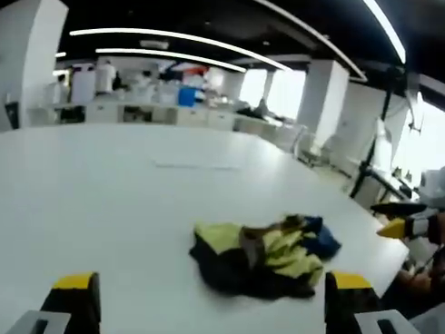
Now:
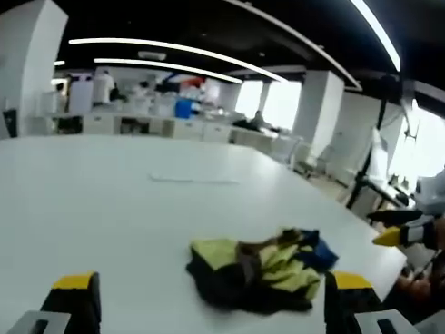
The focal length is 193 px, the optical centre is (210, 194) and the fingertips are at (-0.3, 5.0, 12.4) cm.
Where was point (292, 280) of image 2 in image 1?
[295, 266]
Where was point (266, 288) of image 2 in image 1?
[269, 273]
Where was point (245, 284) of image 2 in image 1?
[248, 269]
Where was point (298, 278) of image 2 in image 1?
[301, 264]
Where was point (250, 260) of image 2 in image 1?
[253, 244]
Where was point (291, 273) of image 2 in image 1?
[295, 259]
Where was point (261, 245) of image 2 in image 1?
[264, 230]
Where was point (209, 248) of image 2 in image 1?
[213, 232]
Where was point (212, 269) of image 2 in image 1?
[216, 253]
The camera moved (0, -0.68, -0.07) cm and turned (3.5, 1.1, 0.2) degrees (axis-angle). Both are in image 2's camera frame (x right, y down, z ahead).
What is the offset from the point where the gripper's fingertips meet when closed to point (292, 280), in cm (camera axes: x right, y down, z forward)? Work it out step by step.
In image 1: (295, 266)
Lens distortion: too large to triangulate
Depth ≈ 25.9 cm
Right of the camera ≈ 12.8 cm
Down from the camera ≈ 13.4 cm
From the fingertips = (right, down, depth) - fingertips = (12.8, 13.4, 25.9) - (-0.3, 5.0, 12.4) = (13.1, 8.4, 13.5) cm
Between the fingers? no
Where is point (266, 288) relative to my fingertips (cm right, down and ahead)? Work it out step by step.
In image 1: (269, 273)
Lens distortion: too large to triangulate
Depth ≈ 25.4 cm
Right of the camera ≈ 8.3 cm
Down from the camera ≈ 13.9 cm
From the fingertips = (right, down, depth) - fingertips = (8.3, 13.9, 25.4) - (-0.3, 5.0, 12.4) = (8.6, 8.9, 13.0) cm
Between the fingers? no
